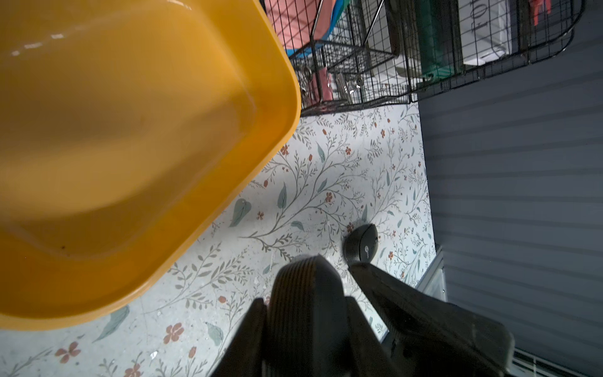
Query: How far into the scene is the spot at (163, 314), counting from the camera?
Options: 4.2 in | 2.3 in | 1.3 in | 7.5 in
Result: 7.5 in
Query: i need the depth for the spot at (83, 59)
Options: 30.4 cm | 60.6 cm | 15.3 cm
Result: 15.3 cm
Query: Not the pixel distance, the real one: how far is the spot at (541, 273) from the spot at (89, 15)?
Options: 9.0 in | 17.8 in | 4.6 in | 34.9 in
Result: 34.9 in
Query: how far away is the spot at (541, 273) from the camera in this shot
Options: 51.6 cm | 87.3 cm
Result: 51.6 cm
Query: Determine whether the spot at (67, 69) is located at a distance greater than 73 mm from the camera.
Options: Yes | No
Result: Yes
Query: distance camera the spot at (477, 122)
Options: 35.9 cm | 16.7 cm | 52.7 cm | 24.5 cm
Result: 52.7 cm
